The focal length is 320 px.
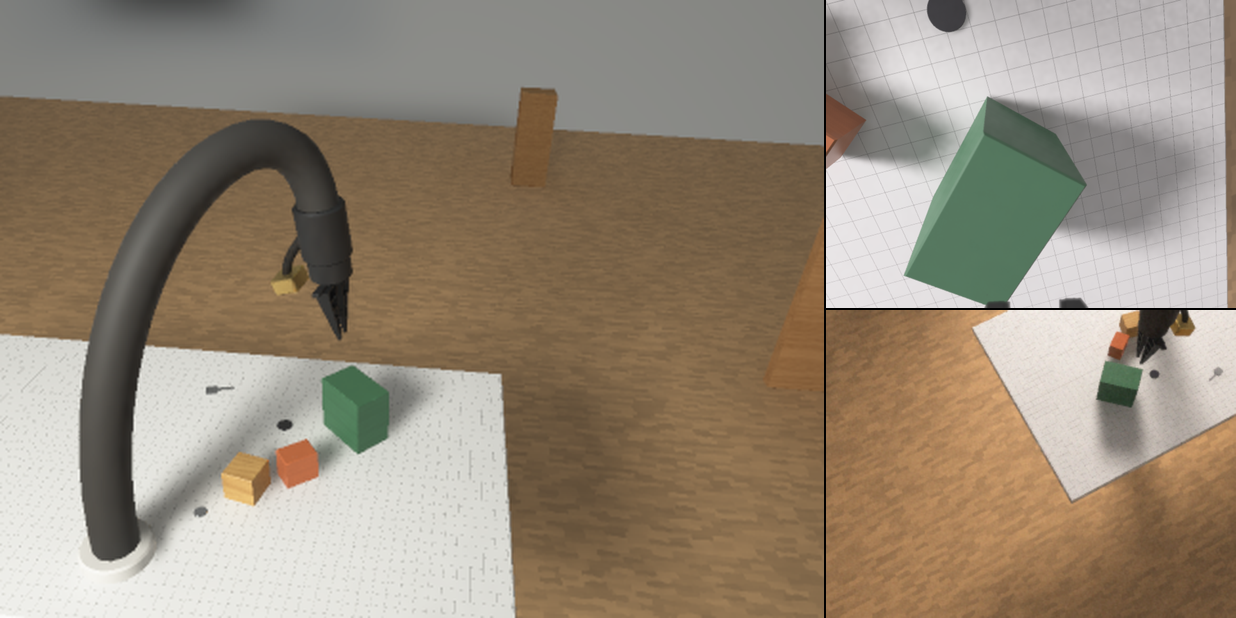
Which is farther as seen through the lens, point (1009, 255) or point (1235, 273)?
point (1235, 273)

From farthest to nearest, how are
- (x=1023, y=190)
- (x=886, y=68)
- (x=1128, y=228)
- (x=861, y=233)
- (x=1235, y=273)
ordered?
(x=1235, y=273) → (x=1128, y=228) → (x=861, y=233) → (x=886, y=68) → (x=1023, y=190)

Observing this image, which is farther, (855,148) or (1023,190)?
(855,148)

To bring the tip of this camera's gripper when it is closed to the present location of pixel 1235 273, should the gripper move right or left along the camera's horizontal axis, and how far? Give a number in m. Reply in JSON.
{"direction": "right", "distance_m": 0.738}

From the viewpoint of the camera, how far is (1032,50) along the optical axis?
0.23 meters

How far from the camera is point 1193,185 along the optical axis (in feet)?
0.93

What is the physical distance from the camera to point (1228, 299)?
1.21 meters

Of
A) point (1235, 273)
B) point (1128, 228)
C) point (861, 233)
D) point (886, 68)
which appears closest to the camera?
point (886, 68)

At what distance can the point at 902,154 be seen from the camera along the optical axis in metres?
0.25

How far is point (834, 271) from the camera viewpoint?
0.28 m

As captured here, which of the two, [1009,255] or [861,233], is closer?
[1009,255]

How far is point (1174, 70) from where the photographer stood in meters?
0.25

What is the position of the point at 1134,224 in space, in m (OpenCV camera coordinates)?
(0.094, 0.064, 0.292)

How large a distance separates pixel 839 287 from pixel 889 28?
0.733 ft

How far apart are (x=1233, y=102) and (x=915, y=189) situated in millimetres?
973

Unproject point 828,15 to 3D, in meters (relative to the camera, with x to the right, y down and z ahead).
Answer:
(-0.132, -0.090, 0.209)

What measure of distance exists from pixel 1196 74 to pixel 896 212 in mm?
262

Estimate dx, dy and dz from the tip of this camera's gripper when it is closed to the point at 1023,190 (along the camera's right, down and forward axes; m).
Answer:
(-0.005, -0.025, 0.072)

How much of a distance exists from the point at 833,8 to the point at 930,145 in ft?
0.36

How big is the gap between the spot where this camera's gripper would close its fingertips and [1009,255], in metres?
0.09

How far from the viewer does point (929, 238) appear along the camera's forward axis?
0.549ft

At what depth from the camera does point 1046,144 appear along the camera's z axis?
20.0 centimetres

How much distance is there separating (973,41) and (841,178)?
146 millimetres

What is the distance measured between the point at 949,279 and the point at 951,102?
0.12 meters

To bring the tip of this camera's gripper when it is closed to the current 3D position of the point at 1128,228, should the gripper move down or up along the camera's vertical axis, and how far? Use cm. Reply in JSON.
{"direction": "down", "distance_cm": 2.4}

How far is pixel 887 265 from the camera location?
0.917ft

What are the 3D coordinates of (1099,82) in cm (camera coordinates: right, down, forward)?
(5.2, -5.4, 24.3)
